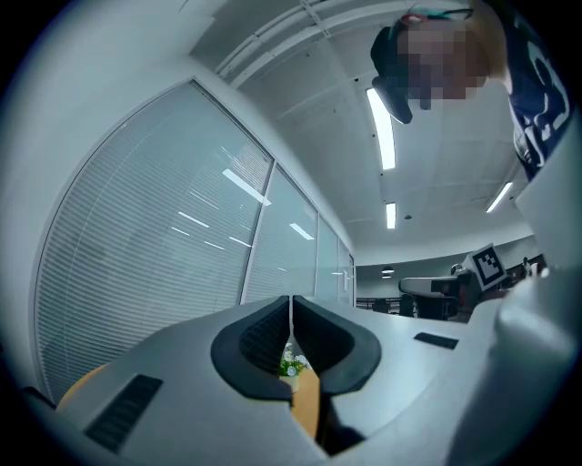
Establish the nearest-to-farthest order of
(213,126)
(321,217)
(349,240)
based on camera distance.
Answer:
(213,126) < (321,217) < (349,240)

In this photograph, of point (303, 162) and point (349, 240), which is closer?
point (303, 162)

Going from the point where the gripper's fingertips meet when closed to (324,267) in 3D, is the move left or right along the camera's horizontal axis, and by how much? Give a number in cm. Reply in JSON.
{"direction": "right", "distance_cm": 51.7}

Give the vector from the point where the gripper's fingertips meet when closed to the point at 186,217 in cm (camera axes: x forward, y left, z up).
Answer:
(51.6, 55.5, 12.2)

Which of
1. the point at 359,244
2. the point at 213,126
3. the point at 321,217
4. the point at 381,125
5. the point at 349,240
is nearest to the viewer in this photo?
the point at 213,126

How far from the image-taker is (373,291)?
4.88 m

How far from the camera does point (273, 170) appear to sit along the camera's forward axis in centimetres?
127.8

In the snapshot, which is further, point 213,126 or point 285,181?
point 285,181

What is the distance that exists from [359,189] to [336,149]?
1.18m

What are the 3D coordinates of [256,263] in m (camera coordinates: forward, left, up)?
(0.987, 0.247, -0.248)

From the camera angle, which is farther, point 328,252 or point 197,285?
point 328,252

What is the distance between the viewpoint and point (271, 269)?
1.10 m

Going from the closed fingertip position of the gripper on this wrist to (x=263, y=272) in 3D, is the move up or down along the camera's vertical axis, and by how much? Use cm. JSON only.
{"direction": "down", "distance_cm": 27.6}

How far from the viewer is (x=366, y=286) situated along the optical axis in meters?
5.04

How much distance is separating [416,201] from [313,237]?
11.718 ft

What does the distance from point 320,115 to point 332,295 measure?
3.00 meters

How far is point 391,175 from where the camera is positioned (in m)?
2.54

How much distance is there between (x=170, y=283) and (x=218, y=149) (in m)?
0.88

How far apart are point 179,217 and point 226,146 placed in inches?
24.88

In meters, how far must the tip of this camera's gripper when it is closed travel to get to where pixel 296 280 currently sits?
1.36

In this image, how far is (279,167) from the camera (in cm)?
140.3

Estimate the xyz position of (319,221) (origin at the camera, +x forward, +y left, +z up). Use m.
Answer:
(2.140, -0.465, 0.135)

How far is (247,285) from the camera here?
2.901 ft

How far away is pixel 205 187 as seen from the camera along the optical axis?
0.73 m

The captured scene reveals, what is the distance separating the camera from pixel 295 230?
1.49 metres

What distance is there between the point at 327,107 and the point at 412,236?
4.58 m

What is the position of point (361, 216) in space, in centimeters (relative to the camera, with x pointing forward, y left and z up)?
(372.7, -207.3, 40.7)
